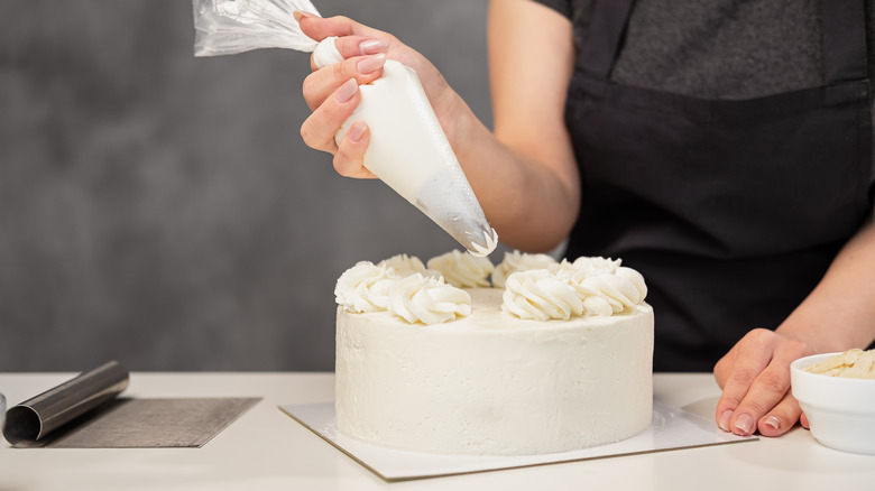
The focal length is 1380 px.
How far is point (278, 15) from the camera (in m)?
0.866
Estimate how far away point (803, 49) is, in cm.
104.3
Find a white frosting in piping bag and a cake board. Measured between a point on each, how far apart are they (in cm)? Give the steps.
White frosting in piping bag: pixel (414, 151), depth ≈ 81.5 cm
Cake board: pixel (444, 465), depth ≈ 78.6 cm
Gap across the image ≈ 18.2 cm
Depth gap = 81.5 - 78.6 = 2.9 cm
Total distance = √(gap across the image² + depth gap²) = √(18.2² + 2.9²) = 18.4 cm
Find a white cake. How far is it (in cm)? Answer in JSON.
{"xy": [493, 355], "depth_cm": 80.0}
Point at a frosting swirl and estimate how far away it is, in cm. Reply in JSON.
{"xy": [427, 299], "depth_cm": 81.9}
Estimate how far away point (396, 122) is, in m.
0.814
